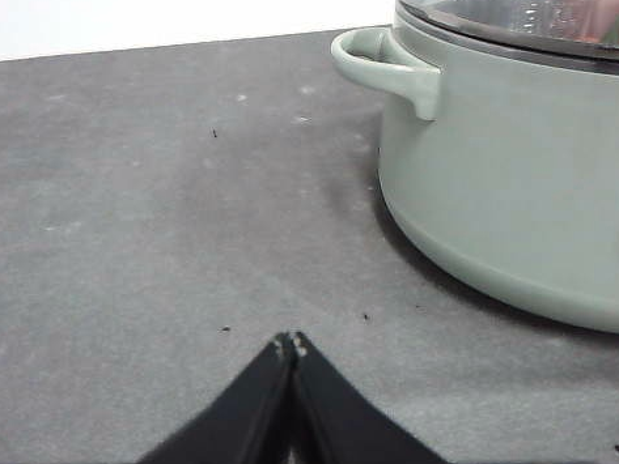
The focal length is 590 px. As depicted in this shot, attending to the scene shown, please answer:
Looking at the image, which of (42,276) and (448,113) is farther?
(42,276)

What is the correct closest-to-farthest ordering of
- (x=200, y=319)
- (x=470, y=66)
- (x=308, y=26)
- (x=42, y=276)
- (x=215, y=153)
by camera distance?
(x=470, y=66)
(x=200, y=319)
(x=42, y=276)
(x=215, y=153)
(x=308, y=26)

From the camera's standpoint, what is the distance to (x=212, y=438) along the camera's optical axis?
0.280ft

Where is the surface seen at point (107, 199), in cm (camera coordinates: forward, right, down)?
(42.5, -14.5, -2.4)

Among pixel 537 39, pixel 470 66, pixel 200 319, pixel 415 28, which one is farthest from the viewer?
pixel 200 319

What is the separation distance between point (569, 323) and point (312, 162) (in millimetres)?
231

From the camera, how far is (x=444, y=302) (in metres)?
0.32

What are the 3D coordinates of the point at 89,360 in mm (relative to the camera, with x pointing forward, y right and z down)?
(294, -110, 64)

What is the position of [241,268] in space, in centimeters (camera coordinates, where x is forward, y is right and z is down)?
(35.1, -4.0, 2.2)

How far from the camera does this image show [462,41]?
10.03 inches

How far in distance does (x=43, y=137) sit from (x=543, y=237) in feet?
1.41

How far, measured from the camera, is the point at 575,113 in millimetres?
230

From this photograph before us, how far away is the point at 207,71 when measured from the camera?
2.114 ft

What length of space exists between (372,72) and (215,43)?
49.8 centimetres

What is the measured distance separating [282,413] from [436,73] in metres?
0.20

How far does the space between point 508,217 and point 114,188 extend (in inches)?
11.39

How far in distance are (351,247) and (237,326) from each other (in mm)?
92

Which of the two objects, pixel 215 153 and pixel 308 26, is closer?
pixel 215 153

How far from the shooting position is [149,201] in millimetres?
419

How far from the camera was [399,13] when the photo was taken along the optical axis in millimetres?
297

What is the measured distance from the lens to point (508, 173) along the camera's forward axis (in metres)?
0.26

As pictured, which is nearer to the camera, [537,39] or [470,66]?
[537,39]

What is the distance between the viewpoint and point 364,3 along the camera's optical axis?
765 mm
